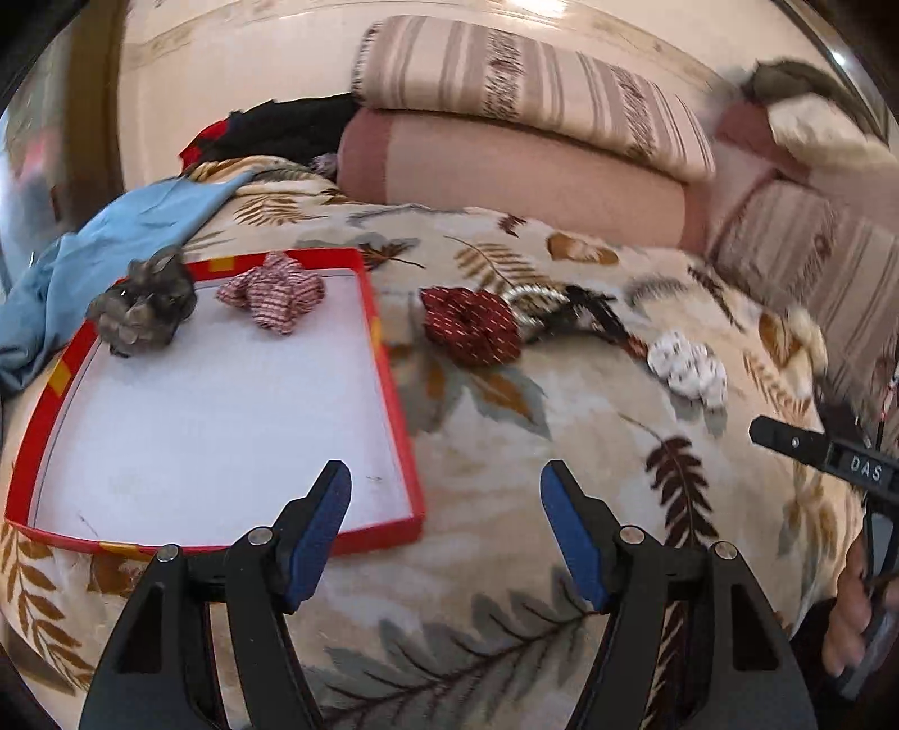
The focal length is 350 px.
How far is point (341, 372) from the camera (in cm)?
21.4
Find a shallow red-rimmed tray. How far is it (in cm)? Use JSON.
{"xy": [318, 393], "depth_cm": 19.7}
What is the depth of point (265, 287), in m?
0.22
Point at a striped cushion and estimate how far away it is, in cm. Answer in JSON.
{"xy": [529, 85], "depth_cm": 42.4}
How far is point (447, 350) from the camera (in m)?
0.23
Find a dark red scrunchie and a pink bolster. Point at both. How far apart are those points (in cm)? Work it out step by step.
Dark red scrunchie: pixel (472, 326), depth ~ 24.0 cm
Pink bolster: pixel (506, 169), depth ~ 53.2 cm
Offset in the image plane ~ 34.6 cm
Depth offset = 53.2 - 24.0 = 29.2 cm
Distance = sqrt(offset in the image plane**2 + depth offset**2) = sqrt(34.6**2 + 29.2**2) = 45.3 cm
